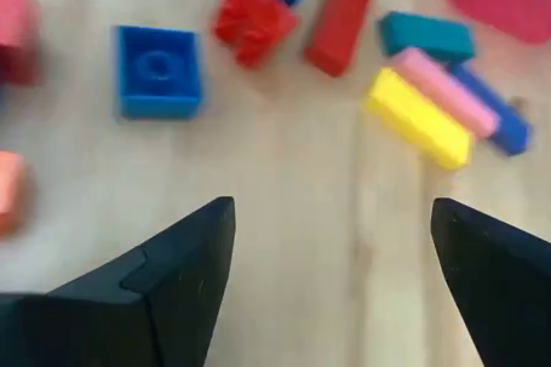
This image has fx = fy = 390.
**Question:** In this image, how far are the gripper's fingertips from the pink bar located at column 458, row 91?
a) 0.161 meters b) 0.066 meters c) 0.103 meters d) 0.042 meters
**Answer:** a)

**Question:** Which way and how far, horizontally and vertically, to line the fingers up with the red bar located at column 339, row 15?
a) 0.013 meters to the right, 0.053 meters down b) 0.013 meters to the right, 0.053 meters up
**Answer:** b)

**Question:** tool tip to the blue square brick located at column 159, row 69, in tool frame
a) 0.067 meters to the right, 0.033 meters down, 0.066 meters forward b) 0.067 meters to the left, 0.033 meters up, 0.066 meters forward c) 0.067 meters to the right, 0.033 meters up, 0.066 meters forward d) 0.067 meters to the left, 0.033 meters down, 0.066 meters forward
**Answer:** b)

**Question:** To center the gripper on the yellow bar located at column 418, row 116, go left or right?
a) right b) left
**Answer:** a)

